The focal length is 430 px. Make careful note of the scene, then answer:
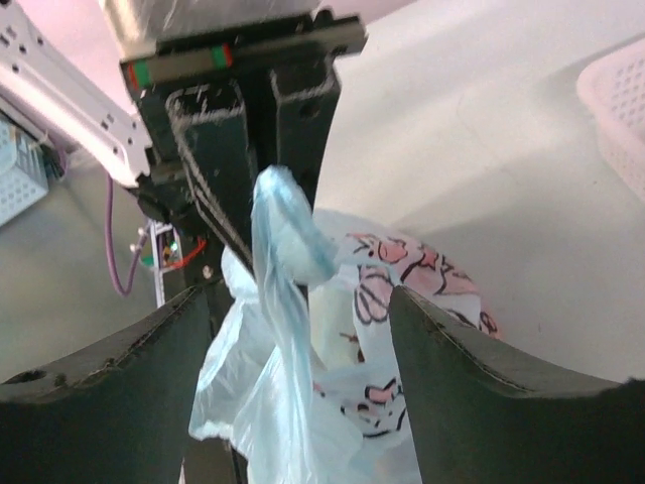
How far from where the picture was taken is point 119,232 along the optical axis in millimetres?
656

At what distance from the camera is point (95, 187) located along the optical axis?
723 millimetres

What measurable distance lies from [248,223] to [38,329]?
23.49 inches

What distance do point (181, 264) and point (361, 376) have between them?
40.7 cm

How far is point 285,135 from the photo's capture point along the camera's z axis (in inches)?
5.65

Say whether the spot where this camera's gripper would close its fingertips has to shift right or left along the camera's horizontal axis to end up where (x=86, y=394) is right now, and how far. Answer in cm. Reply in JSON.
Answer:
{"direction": "left", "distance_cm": 2.7}

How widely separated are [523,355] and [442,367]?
0.054 ft

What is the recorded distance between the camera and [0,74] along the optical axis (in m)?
0.362

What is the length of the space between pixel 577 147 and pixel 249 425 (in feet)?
1.608

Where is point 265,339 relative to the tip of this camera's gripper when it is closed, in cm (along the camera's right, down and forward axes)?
(-2.7, 4.3, 12.0)

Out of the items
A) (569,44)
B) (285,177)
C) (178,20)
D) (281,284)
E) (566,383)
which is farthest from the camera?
(569,44)

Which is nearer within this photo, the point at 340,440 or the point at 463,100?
the point at 340,440

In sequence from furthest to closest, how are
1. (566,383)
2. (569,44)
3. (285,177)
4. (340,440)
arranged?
1. (569,44)
2. (340,440)
3. (285,177)
4. (566,383)

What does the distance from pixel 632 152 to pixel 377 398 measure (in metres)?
0.323

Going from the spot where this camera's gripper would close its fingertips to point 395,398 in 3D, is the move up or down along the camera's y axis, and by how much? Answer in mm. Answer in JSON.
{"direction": "down", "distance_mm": 69}

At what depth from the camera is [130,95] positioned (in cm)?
12.2

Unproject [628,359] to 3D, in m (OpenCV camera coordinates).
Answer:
(0.276, 0.106, 0.403)

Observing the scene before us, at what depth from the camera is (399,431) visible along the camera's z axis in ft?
0.794

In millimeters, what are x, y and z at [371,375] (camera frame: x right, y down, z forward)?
(27, 74, 241)

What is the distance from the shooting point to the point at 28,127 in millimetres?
724

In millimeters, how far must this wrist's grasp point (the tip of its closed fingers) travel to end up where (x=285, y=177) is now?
41

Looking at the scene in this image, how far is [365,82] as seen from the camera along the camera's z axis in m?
0.664

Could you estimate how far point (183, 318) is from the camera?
0.114 m

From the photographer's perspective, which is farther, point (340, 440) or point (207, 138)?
point (340, 440)

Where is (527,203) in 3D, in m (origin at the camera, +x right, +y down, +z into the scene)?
(0.231, -0.044, 0.501)

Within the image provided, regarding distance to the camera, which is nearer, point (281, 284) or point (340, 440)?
point (281, 284)

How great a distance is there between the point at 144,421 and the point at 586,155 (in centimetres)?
55.7
